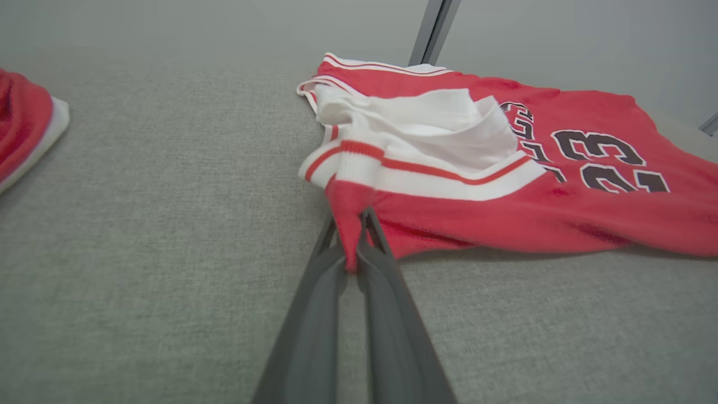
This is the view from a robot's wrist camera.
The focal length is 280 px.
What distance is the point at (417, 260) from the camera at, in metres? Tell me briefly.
About 0.137 m from the camera.
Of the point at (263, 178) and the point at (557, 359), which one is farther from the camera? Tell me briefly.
the point at (263, 178)
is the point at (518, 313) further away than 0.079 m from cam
yes
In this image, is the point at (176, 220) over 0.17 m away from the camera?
no
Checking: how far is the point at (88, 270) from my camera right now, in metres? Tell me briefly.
About 0.108 m.
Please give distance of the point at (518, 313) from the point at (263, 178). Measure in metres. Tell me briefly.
Just about 0.147 m.
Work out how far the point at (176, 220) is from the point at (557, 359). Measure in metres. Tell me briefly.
Somewhere around 0.185 m.
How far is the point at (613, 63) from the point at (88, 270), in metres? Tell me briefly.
Around 0.993 m.
